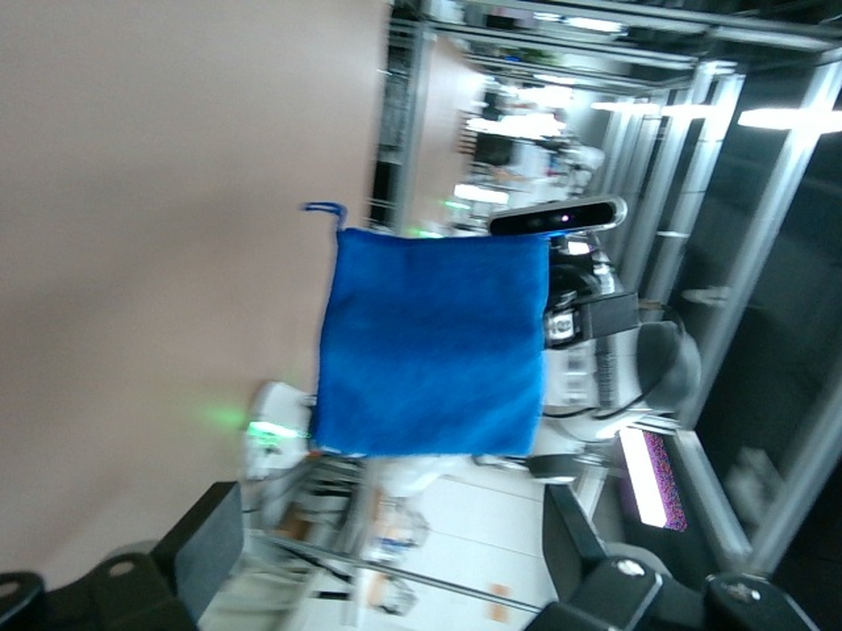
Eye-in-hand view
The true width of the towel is 13.4cm.
